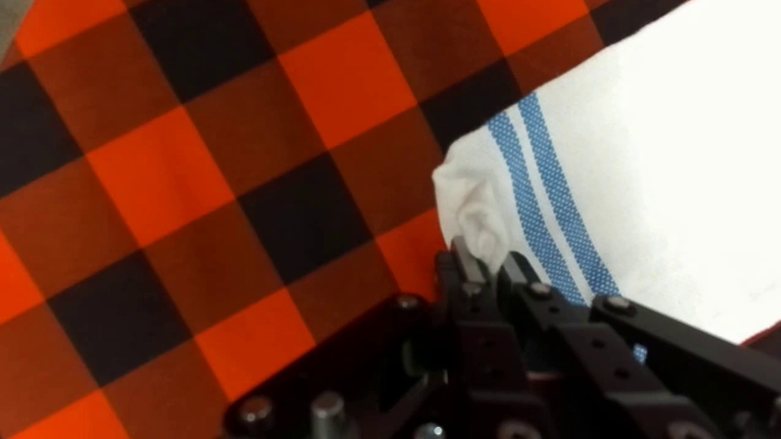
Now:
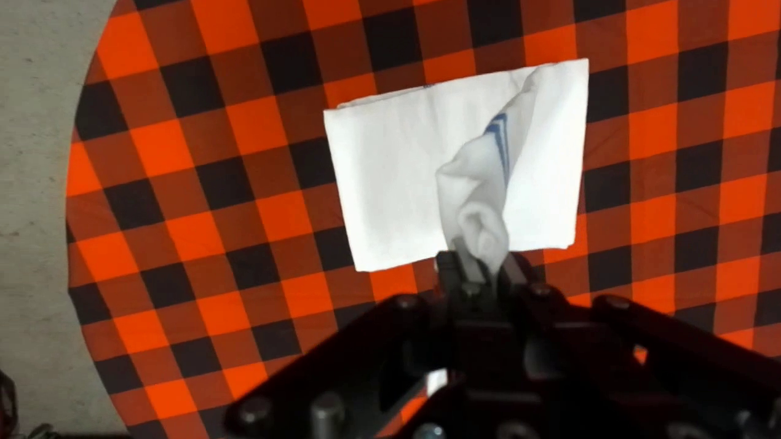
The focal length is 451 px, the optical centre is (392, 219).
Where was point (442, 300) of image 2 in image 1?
on the gripper
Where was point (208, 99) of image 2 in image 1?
[153, 335]
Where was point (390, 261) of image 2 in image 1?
out of view
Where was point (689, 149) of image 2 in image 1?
out of view
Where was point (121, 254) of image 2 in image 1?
out of view
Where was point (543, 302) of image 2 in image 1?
on the gripper
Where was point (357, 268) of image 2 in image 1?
out of view
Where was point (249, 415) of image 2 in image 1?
on the gripper
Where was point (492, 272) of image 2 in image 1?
on the gripper
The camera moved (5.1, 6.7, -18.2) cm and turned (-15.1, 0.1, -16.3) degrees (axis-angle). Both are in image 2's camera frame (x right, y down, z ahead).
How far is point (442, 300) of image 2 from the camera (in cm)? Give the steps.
Same point in image 1: it moves with the camera, so can't triangulate
Estimated depth ≈ 13.2 cm
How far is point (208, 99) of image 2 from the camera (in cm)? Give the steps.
Same point in image 1: (153, 335)
Lens distortion: small
Without the rotation = (153, 335) rotated by (15.1, -0.1, 16.3) degrees = (149, 145)
Shift in x = 149 − 208 = -59 px
Pixels from centre = 149 − 392 = -243 px
Depth = (focal length × move right − pixels from centre × move ahead) / shift = (451 × 5.1 − (-243) × (-18.2)) / (-59) = (2300.1 − 4422.6) / (-59) = -2122.5 / (-59) = 36.0 cm
